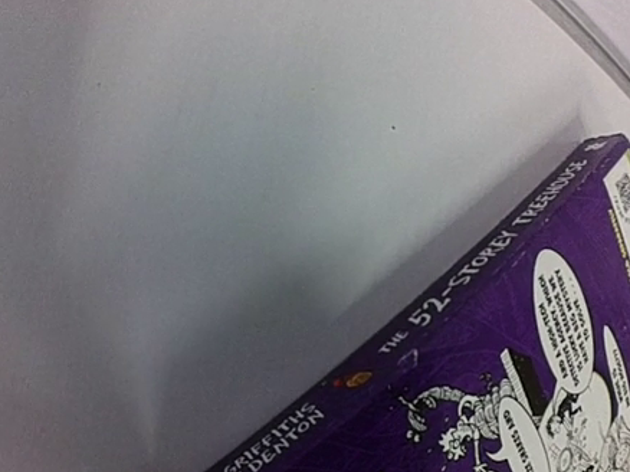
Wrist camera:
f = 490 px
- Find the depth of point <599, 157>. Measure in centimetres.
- About 15 cm.
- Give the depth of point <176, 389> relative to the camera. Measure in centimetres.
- About 10 cm.
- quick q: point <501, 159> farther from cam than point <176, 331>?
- Yes.
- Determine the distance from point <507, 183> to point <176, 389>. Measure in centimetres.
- About 12 cm.
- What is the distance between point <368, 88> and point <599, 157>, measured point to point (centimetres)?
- About 9 cm.
